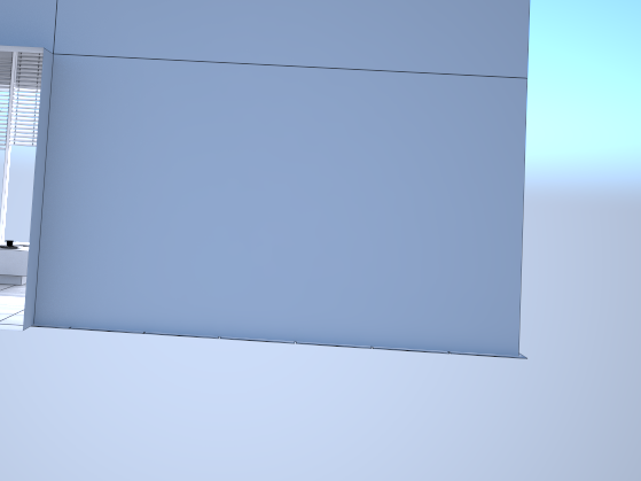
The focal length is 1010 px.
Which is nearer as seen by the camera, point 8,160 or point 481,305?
point 481,305

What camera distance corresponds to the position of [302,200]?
8.27 meters

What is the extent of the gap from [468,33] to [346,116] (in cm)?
120

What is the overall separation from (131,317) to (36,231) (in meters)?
1.04

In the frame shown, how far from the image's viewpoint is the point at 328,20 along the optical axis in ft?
27.0

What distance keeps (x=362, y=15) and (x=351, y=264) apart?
2.03 meters

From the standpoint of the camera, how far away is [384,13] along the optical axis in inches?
324

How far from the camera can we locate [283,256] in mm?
8283

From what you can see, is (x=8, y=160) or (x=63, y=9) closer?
(x=63, y=9)

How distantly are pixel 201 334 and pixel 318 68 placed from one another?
236 centimetres

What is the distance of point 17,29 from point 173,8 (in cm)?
132

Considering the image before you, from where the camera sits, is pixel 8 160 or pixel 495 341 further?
pixel 8 160

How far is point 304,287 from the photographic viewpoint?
830 centimetres

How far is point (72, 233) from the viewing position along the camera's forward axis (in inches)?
323

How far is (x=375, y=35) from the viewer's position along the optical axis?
8.24m

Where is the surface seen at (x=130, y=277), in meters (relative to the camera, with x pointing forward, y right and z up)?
(8.23, -1.54, -0.30)

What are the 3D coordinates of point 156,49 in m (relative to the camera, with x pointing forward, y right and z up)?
(8.16, -1.34, 1.56)

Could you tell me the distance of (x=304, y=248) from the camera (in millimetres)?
8288

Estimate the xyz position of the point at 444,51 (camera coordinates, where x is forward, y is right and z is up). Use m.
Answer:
(8.27, 1.02, 1.54)

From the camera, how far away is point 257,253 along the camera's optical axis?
8273mm

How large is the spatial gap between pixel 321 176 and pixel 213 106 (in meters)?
1.05
